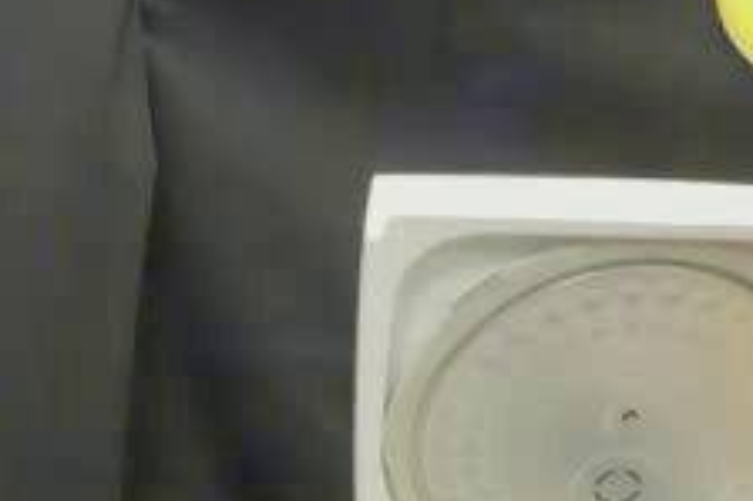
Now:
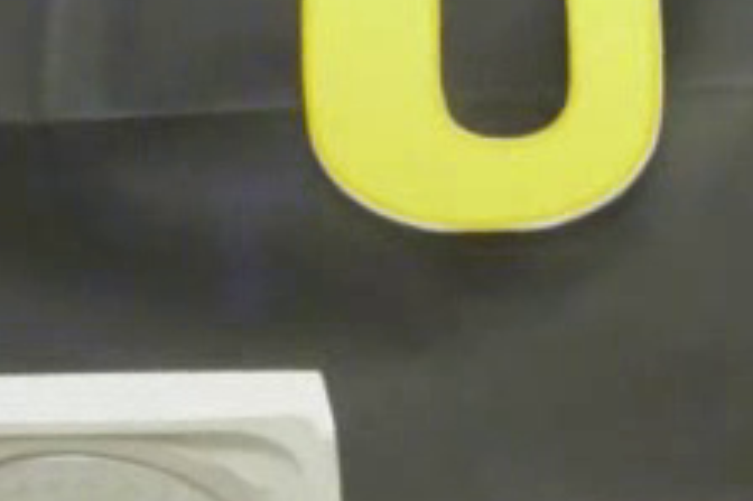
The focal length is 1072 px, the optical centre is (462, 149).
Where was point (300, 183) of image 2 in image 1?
[697, 43]
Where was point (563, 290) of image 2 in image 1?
out of view
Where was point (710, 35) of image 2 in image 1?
out of view
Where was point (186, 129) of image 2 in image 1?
out of view
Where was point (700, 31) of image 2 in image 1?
out of view
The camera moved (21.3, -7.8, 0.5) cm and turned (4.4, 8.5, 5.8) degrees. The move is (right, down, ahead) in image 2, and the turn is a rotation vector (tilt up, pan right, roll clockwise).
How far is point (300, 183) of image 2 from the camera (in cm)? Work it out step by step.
In image 1: (697, 43)
Lens distortion: too large to triangulate
Depth by eye ≈ 96.3 cm
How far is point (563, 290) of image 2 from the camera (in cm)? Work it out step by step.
In image 1: out of view, so can't triangulate
Depth by eye ≈ 93.0 cm
